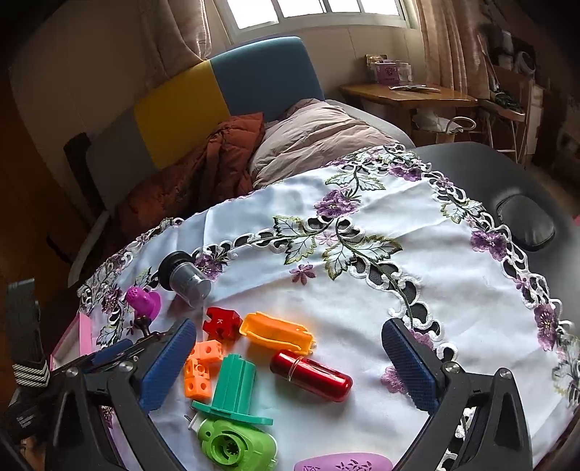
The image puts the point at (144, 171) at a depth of 76.5 cm.
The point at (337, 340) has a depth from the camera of 19.5 cm.
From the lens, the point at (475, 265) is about 19.2 cm away.
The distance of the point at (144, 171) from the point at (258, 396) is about 96.6 cm.
